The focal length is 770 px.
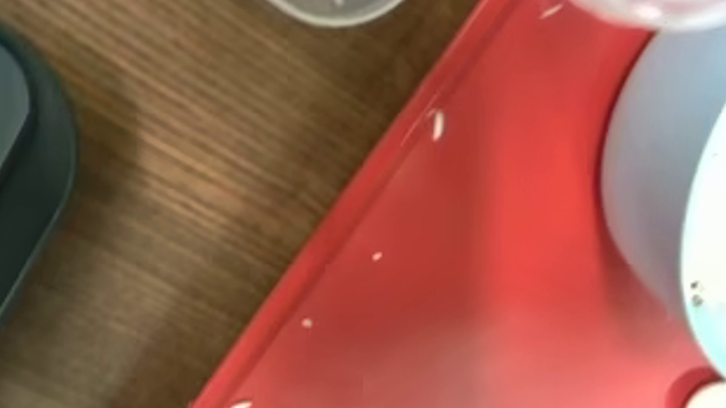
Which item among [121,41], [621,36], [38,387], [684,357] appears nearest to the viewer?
[121,41]

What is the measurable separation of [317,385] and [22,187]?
0.099 metres

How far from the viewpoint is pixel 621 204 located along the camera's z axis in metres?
0.213

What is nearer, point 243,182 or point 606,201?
point 243,182

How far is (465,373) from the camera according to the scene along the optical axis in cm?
23.4

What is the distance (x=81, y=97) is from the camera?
0.169 meters

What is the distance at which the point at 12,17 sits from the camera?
0.158 metres

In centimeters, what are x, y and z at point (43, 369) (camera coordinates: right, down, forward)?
(-8.3, 4.3, 18.8)

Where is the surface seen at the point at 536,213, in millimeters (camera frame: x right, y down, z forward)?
(46, 3, 223)

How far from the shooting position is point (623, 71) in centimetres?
21.7

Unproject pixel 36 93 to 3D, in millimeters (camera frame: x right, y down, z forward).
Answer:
(-73, -25, 163)

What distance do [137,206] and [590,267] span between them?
13.2cm

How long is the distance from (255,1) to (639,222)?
0.109 m

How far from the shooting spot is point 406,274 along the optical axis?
215 mm

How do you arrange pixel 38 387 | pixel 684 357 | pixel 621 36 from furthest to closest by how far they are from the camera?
pixel 684 357 > pixel 621 36 > pixel 38 387

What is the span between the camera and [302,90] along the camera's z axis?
0.189 metres

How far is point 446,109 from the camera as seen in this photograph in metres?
0.202

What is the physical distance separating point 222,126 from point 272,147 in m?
0.014

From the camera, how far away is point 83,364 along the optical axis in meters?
0.192

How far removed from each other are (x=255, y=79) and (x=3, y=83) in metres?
0.059

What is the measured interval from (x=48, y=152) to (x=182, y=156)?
0.032 metres
